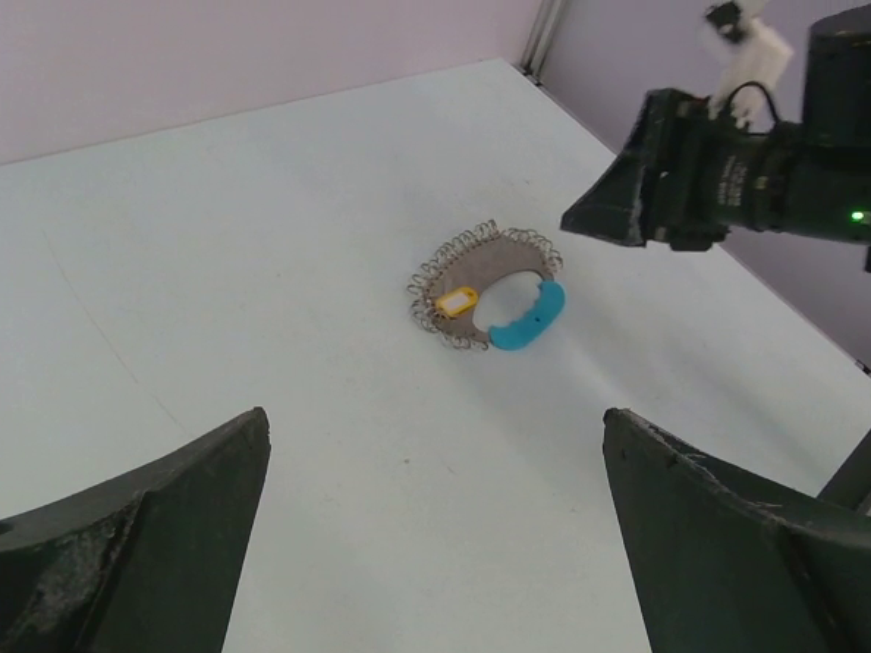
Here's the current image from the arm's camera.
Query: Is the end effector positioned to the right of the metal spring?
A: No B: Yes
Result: B
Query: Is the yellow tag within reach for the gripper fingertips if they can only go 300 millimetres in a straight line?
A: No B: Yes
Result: A
